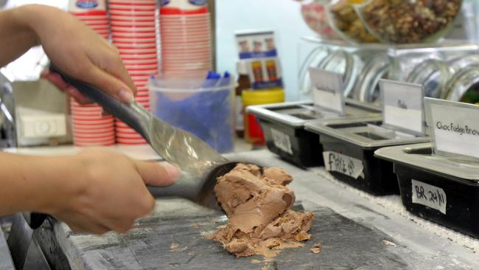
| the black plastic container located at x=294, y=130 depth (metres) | 1.43 |
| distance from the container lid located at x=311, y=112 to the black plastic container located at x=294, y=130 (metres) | 0.08 |
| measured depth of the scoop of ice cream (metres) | 1.19 |
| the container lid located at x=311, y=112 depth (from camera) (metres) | 1.50 |
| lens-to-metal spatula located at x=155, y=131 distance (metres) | 1.27 |
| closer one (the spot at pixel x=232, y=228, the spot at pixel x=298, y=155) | spot at pixel x=232, y=228 |
